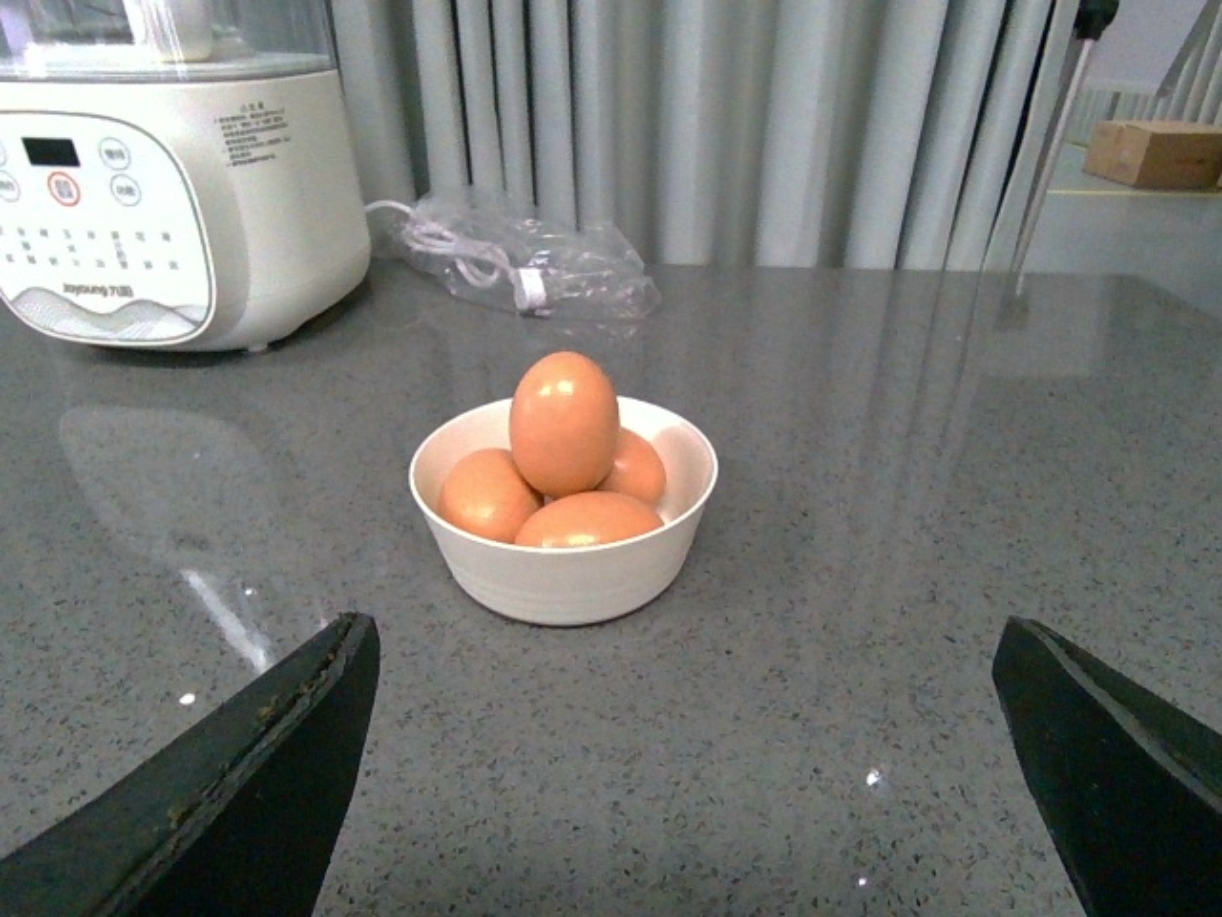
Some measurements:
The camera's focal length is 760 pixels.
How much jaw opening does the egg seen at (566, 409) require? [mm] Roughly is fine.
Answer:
41
